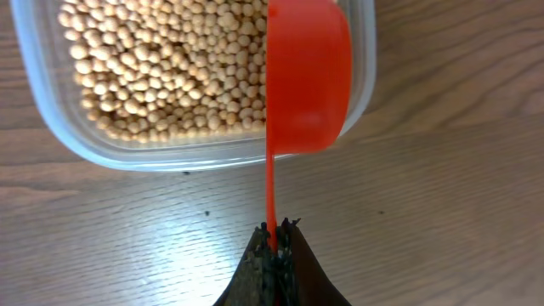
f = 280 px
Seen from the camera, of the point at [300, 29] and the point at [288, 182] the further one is the point at [288, 182].
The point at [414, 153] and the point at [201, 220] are 18.7 centimeters apart.
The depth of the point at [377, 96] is 22.2 centimeters.
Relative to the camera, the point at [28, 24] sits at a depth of 11.8 centimeters.
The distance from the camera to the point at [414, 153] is 23.6 centimeters.
